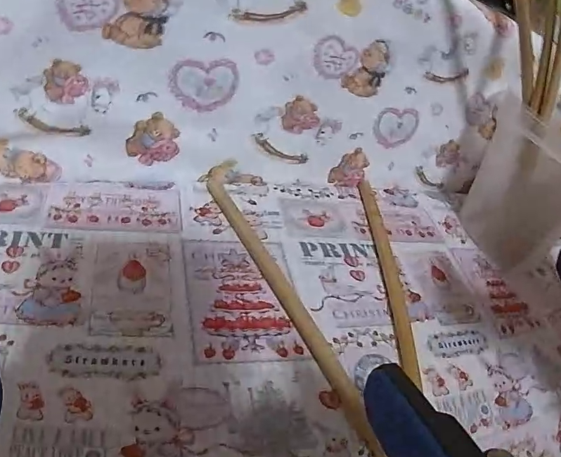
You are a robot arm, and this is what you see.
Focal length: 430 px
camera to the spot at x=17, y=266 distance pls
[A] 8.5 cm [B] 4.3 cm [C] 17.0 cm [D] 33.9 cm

C

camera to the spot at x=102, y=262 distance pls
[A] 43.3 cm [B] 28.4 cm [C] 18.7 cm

C

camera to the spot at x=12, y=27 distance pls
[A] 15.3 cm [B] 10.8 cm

A

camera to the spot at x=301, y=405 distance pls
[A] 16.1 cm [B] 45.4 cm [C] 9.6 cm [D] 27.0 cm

A

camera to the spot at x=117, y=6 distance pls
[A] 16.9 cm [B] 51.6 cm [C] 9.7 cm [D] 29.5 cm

A

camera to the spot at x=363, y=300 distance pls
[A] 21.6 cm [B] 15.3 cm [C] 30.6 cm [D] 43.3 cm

A

